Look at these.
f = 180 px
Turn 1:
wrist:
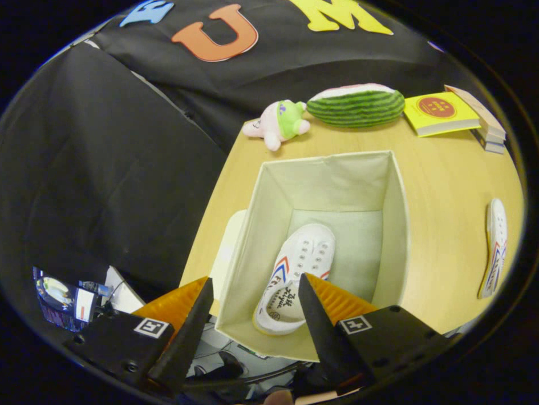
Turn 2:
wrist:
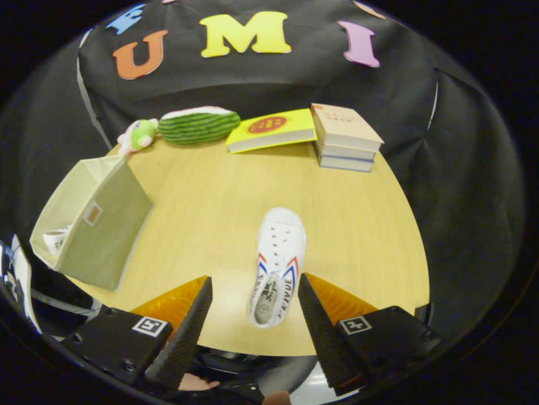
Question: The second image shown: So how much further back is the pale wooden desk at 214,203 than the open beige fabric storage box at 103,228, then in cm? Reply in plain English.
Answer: Depth-wise, the pale wooden desk at 214,203 exceeds the open beige fabric storage box at 103,228 by 16.3 cm.

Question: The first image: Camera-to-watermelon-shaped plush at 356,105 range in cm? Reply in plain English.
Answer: The picture puts the watermelon-shaped plush at 356,105 at a depth of 37.6 cm.

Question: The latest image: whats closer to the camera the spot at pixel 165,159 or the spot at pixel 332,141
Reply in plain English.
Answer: Of the spot at pixel 165,159 and the spot at pixel 332,141, the camera is closer to the spot at pixel 332,141.

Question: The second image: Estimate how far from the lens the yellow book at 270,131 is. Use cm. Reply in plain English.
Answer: The distance from the camera to the yellow book at 270,131 is 49.3 cm.

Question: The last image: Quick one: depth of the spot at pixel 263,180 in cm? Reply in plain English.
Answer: The distance from the camera to the spot at pixel 263,180 is 45.4 cm.

